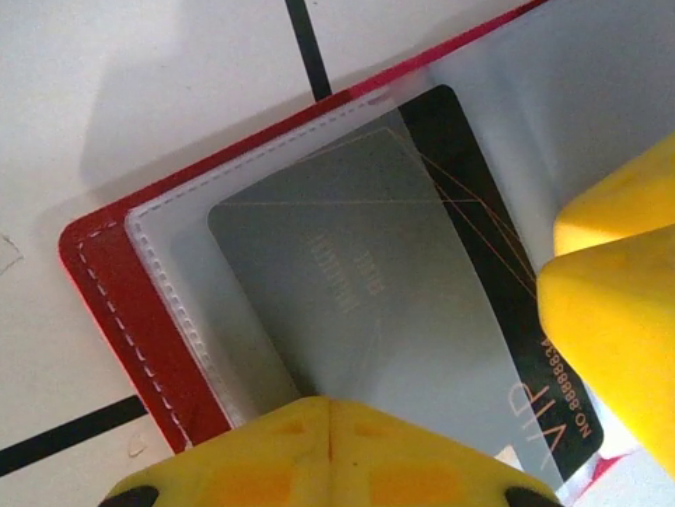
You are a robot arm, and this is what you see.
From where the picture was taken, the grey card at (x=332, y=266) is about 10 cm away.
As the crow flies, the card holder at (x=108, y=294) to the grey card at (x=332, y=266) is 4 cm.
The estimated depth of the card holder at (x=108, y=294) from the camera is 9 cm.
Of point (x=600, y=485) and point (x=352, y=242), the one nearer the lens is point (x=352, y=242).
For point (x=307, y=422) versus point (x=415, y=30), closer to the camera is point (x=307, y=422).
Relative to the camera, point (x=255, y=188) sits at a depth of 9 cm.
